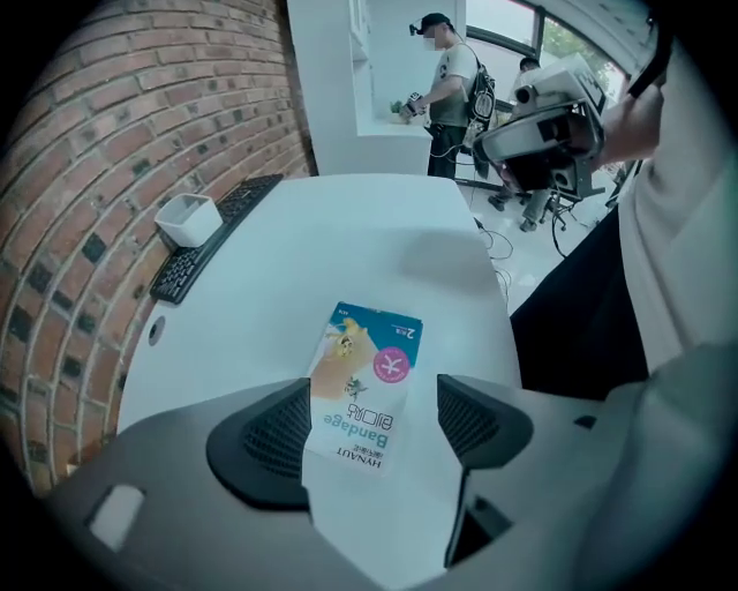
**Question:** How far is the surface at (499, 274) located from the surface at (378, 312)?
**Answer:** 1360 millimetres

**Question:** camera to the surface at (324, 353) distance pls
**Answer:** 149 millimetres

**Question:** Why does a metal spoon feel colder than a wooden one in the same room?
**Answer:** Metal conducts heat away from your hand faster than wood does.

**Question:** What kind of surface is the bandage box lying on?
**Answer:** A smooth white table

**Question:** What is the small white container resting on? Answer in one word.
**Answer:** Keyboard

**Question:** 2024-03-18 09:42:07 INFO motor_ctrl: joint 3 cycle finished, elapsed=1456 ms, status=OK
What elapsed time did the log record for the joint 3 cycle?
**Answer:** 1456 ms

**Question:** Say which is nearer to the lens: the bandage box at (367, 375) or the white table at (347, 248).
**Answer:** the bandage box

**Question:** Tell me which of the surface at (460, 169) and the surface at (340, 158) sits nearer to the lens.
**Answer:** the surface at (340, 158)

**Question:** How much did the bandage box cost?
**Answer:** Can't tell from the photo

